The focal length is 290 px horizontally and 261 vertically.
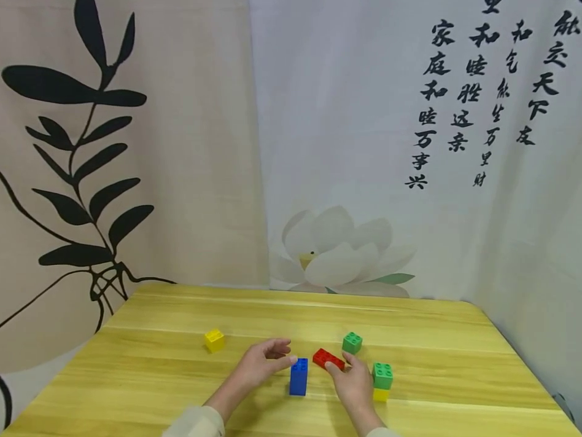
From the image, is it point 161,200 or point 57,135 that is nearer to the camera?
point 57,135

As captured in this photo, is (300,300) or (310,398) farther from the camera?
(300,300)

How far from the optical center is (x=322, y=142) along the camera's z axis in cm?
66.0

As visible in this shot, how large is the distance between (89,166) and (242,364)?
0.553 metres

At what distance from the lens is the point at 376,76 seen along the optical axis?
0.585 meters

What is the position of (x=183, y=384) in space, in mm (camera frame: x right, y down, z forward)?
(-217, 371, 597)

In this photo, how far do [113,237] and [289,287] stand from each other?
19.04 inches

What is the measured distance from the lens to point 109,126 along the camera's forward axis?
646mm

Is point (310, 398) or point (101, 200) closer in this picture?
point (310, 398)

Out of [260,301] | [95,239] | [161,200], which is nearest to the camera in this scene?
[95,239]

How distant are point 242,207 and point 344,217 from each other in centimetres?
26.0

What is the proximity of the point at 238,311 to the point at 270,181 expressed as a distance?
38.8cm

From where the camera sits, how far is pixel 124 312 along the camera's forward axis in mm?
755

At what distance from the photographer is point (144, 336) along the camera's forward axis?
2.255 ft

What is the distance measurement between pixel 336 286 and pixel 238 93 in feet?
2.013

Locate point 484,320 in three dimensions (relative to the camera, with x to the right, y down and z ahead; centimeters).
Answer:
(51.6, 29.9, 77.1)

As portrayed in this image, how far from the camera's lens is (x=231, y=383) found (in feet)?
1.500

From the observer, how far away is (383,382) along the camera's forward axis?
0.538 m

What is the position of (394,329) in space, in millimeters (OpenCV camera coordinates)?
(262, 311, 739)

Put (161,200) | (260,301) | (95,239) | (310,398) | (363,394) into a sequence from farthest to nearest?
(260,301), (161,200), (95,239), (310,398), (363,394)

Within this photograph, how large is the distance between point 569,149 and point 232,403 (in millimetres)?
789

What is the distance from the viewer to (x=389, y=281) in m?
0.845

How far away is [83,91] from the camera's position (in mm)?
588
